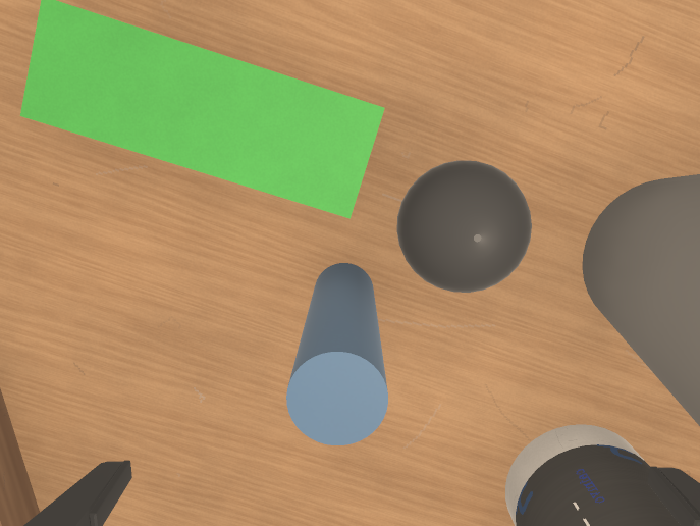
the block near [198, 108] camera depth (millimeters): 173
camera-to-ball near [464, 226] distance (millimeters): 156
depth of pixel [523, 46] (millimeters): 186
